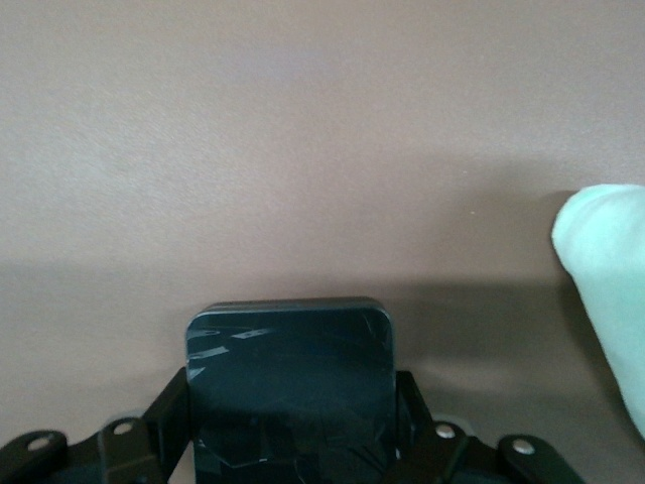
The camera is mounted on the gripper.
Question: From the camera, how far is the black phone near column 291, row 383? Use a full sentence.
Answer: The black phone near column 291, row 383 appears at a camera distance of 12.9 cm.

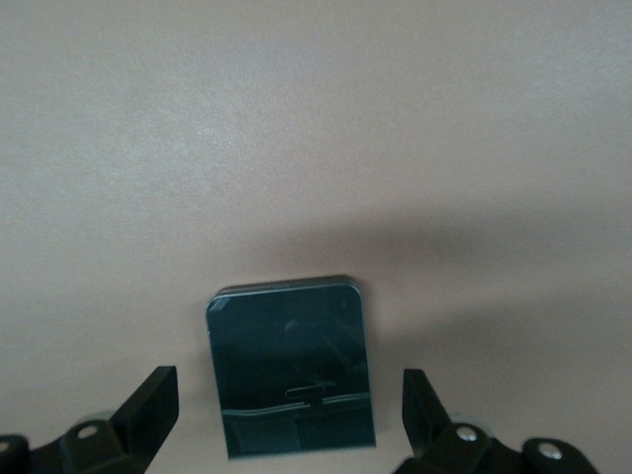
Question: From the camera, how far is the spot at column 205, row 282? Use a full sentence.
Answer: The spot at column 205, row 282 appears at a camera distance of 18.8 cm.

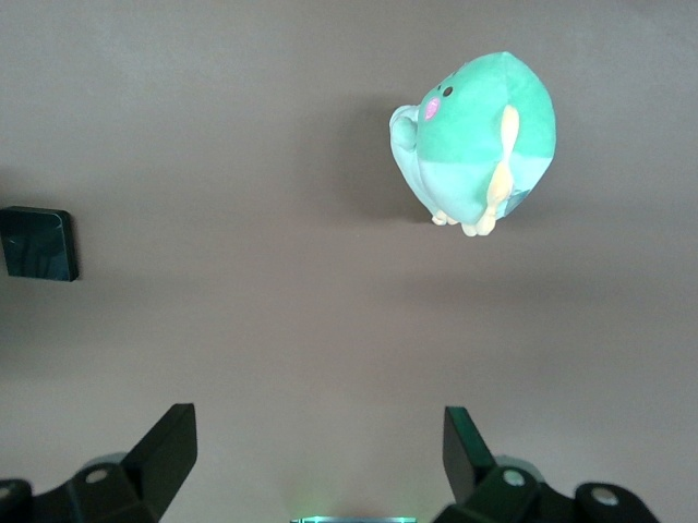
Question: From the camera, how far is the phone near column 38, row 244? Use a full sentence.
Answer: The phone near column 38, row 244 appears at a camera distance of 47.9 cm.

